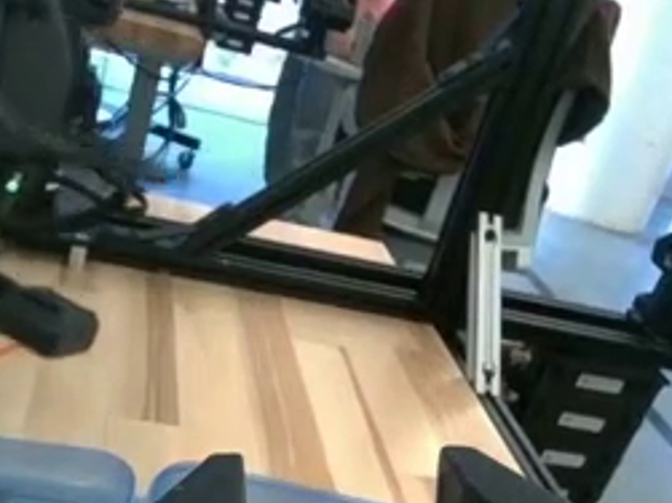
Tell me which of point x=28, y=440 and point x=614, y=207 is more distant from the lens. Tell me briefly.
Point x=614, y=207, by depth.

Check whether the distance from the camera to point x=483, y=212 exceeds 50 cm.
Yes.

Depth ordering question: point x=515, y=36 in front of point x=25, y=73 relative to the camera?
No.

Which is nearer in depth, point x=504, y=485 or point x=199, y=458? Answer in a sentence.
Point x=504, y=485 is closer to the camera.

How far would I have to move to get from point x=614, y=207 to point x=199, y=458 in a straight line? Tell me briefly.
Estimated: 429.8 cm.

